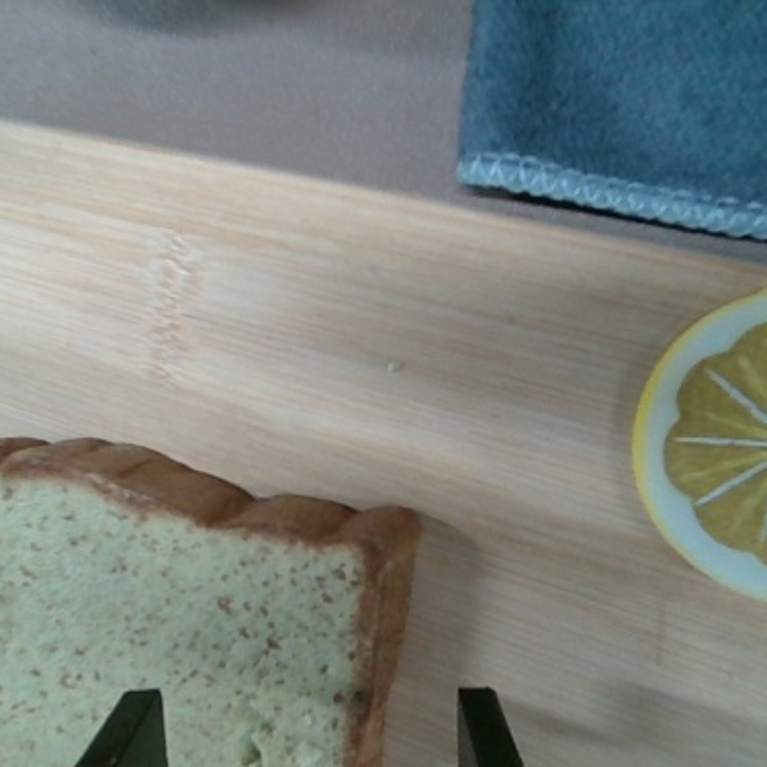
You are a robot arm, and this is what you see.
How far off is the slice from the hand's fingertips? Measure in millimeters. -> 56 mm
